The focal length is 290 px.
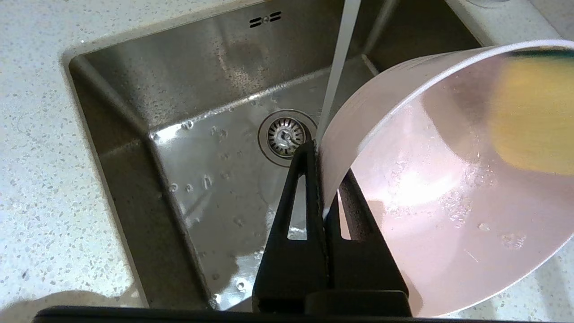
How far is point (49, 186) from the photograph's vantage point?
26.8 centimetres

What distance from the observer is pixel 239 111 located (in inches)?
22.13

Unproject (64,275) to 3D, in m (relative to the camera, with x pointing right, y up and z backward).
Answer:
(-0.191, -0.093, -0.245)

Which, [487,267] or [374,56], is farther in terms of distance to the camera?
[374,56]

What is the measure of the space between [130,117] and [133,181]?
14.2 centimetres

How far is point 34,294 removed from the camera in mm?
241

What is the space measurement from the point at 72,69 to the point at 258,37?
245mm

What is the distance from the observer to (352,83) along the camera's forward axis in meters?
0.59

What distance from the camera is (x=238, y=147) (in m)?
0.54

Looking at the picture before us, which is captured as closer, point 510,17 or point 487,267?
point 487,267

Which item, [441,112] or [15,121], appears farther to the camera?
[15,121]

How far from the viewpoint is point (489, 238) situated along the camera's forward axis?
15.5 centimetres

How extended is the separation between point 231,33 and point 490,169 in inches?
14.43

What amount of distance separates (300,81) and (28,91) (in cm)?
42.5

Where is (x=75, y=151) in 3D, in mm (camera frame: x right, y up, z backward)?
(-208, 14, -281)

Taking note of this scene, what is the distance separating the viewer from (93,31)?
12.97 inches

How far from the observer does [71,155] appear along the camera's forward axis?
0.918 feet

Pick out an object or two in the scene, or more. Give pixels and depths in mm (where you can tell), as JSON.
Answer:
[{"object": "drain strainer", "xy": [284, 136], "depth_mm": 556}, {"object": "sponge", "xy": [533, 121]}, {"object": "pale pink bowl", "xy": [448, 201], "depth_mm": 172}, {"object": "steel sink", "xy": [179, 103], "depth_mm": 493}]
